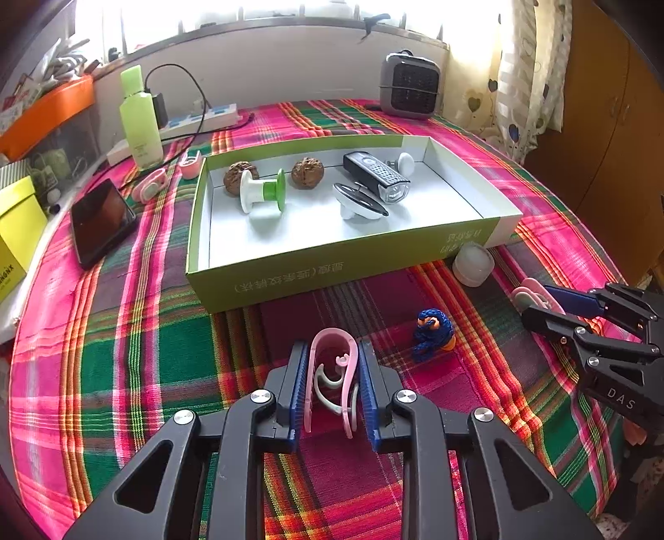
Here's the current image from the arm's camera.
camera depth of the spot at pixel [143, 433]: 9.0 cm
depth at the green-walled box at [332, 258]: 12.9 cm
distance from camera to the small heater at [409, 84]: 34.7 cm
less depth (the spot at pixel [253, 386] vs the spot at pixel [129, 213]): The spot at pixel [253, 386]
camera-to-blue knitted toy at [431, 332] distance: 11.7 cm
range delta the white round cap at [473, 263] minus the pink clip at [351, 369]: 4.1 cm
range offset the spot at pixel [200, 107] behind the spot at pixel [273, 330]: 19.3 cm
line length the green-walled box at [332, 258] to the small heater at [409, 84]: 43.3 cm
